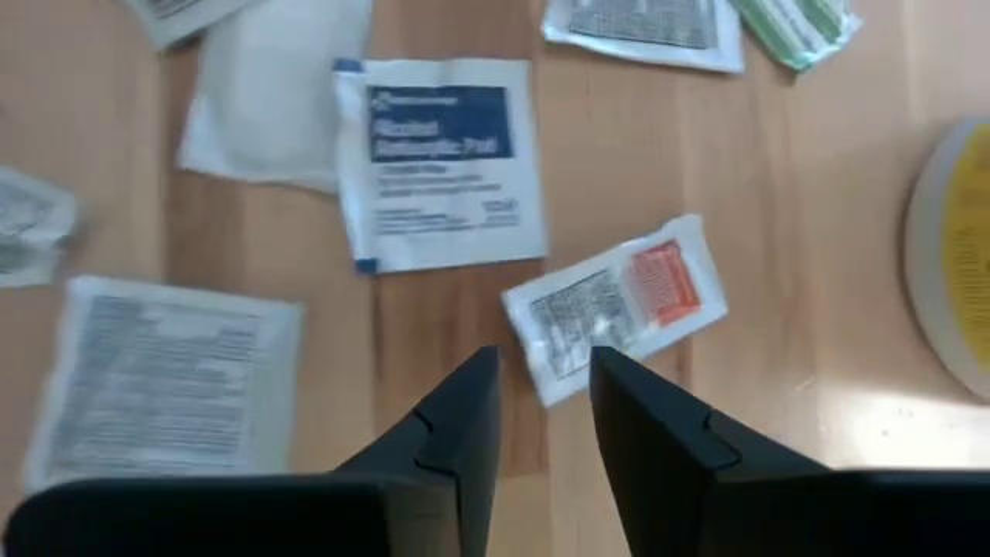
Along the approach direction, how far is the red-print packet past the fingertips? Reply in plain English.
Counting only the direction the gripper points, the red-print packet is ahead of the jaw tips by 3.3cm.
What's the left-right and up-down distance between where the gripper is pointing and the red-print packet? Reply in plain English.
Aligning the claw with the red-print packet in the gripper's own frame takes 2.7cm right and 0.2cm up.
